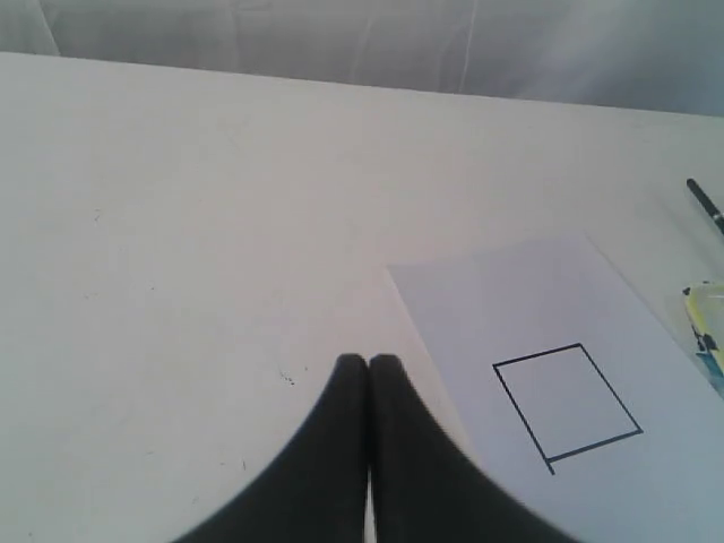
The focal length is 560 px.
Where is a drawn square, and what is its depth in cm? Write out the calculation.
Pixel: (566, 401)
Edges: (542, 353), (594, 448)
Span in pixels = sqrt((594 - 542)^2 + (448 - 353)^2) = 108 px
Actual span ≈ 7.9 cm
Depth = focal length * actual span / span in pixels = 560 * 7.9 / 108 = 41.0 cm
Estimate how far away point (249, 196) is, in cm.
56.4
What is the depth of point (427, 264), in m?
0.513
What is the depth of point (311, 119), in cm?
67.3
